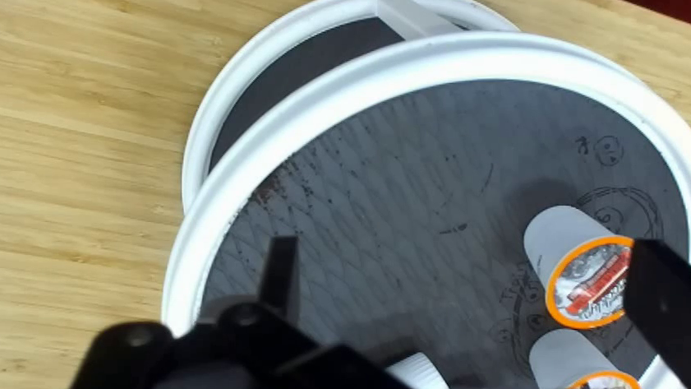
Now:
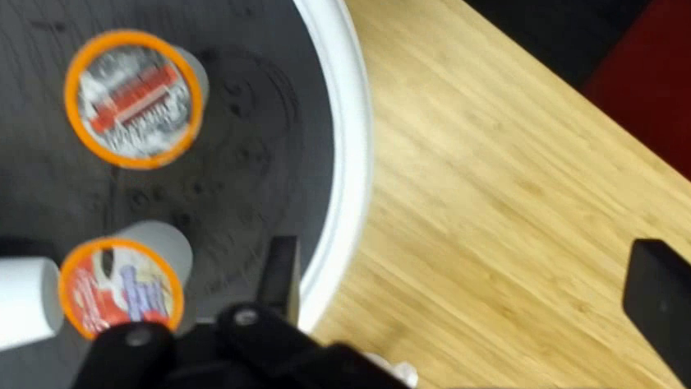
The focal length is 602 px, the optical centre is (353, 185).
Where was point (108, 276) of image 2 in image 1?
out of view
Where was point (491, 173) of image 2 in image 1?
hidden
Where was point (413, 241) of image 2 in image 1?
hidden
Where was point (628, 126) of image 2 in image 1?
out of view
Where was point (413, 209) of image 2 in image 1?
hidden
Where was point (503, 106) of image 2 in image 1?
[676, 76]
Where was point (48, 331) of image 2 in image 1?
out of view
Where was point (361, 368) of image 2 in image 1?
on the gripper
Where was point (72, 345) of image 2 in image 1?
out of view
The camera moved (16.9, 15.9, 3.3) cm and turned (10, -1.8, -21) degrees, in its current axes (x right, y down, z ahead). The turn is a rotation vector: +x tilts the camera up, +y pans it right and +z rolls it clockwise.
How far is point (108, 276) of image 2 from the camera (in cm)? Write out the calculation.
In image 1: out of view, so can't triangulate
Depth by eye ~ 24.1 cm
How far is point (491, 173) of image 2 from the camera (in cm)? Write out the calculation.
In image 1: hidden, so can't triangulate
Depth by eye ~ 47.3 cm
